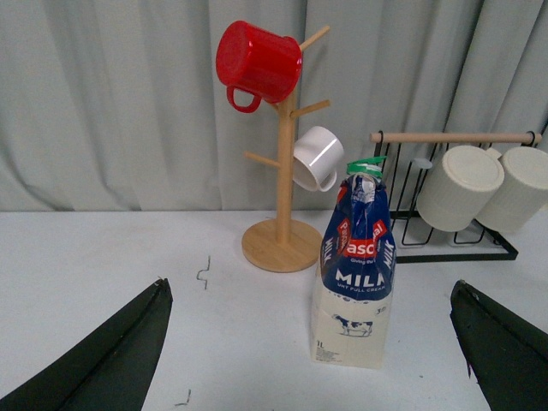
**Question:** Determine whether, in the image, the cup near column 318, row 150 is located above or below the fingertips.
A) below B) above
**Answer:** B)

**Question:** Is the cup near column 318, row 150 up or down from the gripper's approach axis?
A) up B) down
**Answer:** B)

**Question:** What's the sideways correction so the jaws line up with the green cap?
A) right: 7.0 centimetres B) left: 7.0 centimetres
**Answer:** A)

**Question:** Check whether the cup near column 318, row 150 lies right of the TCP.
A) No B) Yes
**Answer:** B)

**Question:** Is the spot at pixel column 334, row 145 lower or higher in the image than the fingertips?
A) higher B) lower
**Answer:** A)

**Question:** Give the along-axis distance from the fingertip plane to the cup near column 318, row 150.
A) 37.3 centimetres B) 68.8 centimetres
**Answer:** A)

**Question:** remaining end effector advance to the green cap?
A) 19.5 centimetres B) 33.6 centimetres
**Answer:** A)

